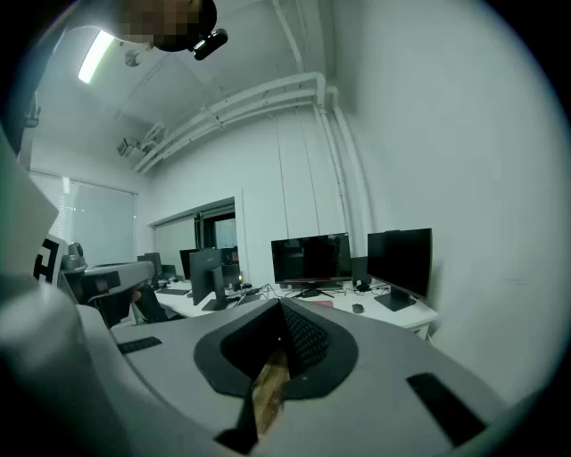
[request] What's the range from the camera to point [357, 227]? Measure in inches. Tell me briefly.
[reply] From where the picture was taken, point [357, 227] is about 45.9 in away.
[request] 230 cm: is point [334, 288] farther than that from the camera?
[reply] No.
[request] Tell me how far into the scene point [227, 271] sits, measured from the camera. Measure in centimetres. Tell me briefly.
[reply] The depth of point [227, 271] is 139.3 cm.
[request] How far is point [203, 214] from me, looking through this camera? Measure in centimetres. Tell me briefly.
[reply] The distance from the camera to point [203, 214] is 179.5 cm.
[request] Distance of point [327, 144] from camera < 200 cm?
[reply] Yes.
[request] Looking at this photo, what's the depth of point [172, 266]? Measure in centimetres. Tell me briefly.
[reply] From where the picture was taken, point [172, 266] is about 167.3 cm away.
